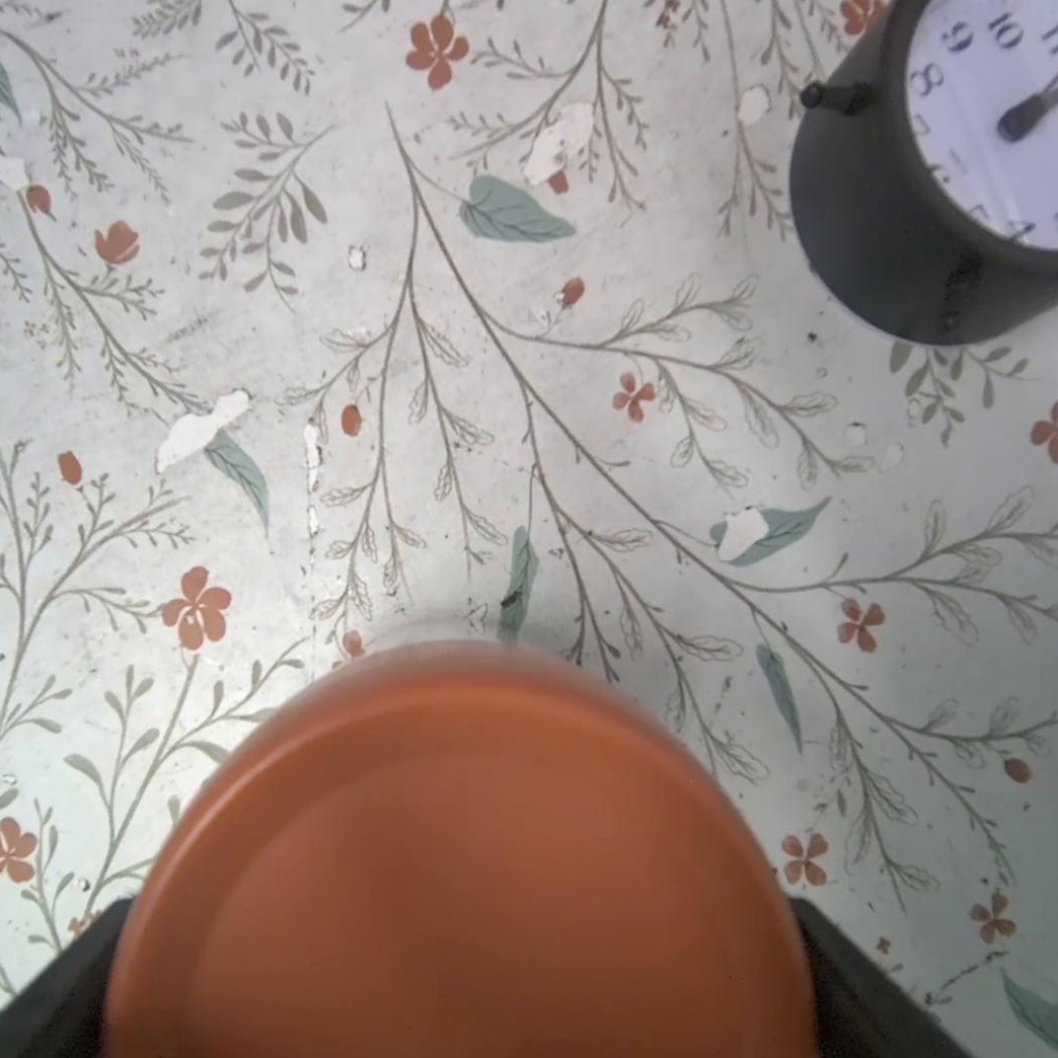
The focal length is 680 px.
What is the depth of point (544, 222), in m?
0.196
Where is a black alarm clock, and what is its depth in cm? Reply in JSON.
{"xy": [1012, 151], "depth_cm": 17.1}
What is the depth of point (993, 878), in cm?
18.9
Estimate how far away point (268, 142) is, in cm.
19.5
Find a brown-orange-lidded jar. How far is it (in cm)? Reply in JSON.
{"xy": [458, 907], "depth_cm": 7.0}
